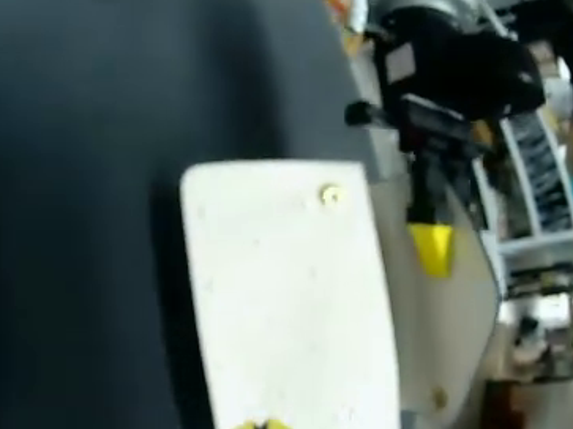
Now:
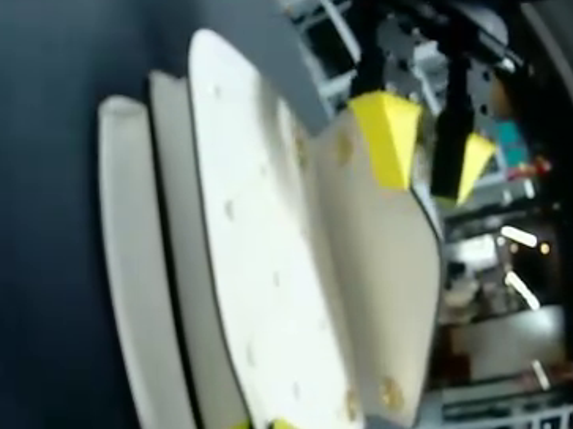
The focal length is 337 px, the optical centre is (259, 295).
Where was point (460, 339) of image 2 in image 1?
[518, 398]
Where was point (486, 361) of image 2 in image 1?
[540, 424]
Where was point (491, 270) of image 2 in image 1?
[562, 331]
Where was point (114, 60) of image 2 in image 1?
[182, 134]
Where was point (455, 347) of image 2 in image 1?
[512, 405]
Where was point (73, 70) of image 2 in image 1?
[153, 143]
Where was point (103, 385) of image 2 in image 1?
[144, 337]
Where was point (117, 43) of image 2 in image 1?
[186, 119]
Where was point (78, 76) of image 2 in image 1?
[156, 148]
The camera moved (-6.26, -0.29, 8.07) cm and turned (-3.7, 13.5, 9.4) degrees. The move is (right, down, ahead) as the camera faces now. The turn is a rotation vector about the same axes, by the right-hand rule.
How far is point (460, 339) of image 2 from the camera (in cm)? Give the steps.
Same point in image 1: (518, 398)
Lens distortion: too large to triangulate
Depth ≈ 386.3 cm
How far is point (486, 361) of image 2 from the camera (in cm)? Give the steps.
Same point in image 1: (540, 424)
Lens distortion: too large to triangulate
Depth ≈ 363.2 cm
